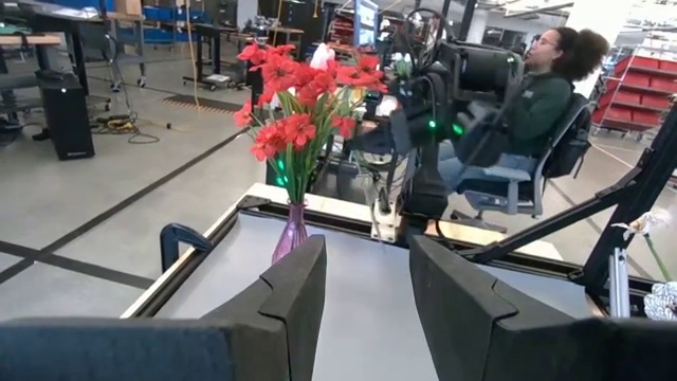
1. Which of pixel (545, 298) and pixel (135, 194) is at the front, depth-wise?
pixel (545, 298)
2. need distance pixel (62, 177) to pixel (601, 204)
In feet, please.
approximately 10.3 ft
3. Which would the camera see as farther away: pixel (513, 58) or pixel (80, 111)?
pixel (80, 111)
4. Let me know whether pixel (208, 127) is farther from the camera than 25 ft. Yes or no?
no
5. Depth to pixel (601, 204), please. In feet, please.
approximately 2.0 ft
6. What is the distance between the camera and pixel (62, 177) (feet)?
approximately 8.1 ft
